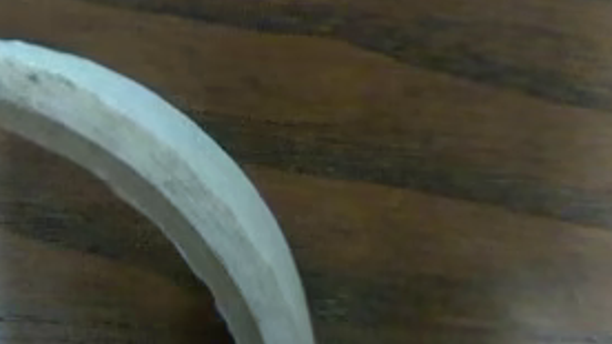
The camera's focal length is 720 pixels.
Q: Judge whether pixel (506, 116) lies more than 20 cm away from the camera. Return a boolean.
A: False
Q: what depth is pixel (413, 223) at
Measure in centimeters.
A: I'd say 9.7 cm.
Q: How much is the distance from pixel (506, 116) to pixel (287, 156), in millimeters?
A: About 29 mm apart.
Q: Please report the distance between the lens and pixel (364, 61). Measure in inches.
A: That's 3.7 in.
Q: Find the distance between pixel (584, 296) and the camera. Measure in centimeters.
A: Somewhere near 10.0 cm.
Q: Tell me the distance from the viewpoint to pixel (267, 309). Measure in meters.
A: It's 0.069 m away.
